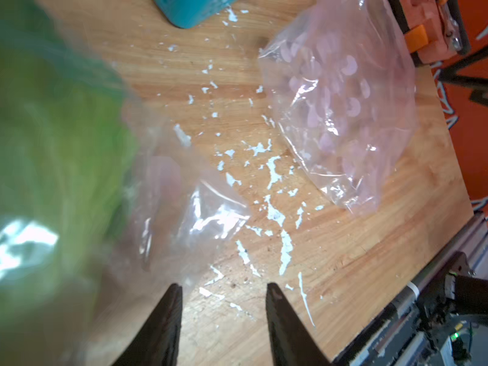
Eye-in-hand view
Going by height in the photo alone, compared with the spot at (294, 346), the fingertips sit higher.
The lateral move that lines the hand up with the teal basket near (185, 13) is 2.9 cm to the left.
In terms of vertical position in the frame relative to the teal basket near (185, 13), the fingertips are further down.
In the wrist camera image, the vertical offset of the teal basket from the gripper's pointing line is 12.3 cm up.
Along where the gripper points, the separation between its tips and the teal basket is 14.0 cm.
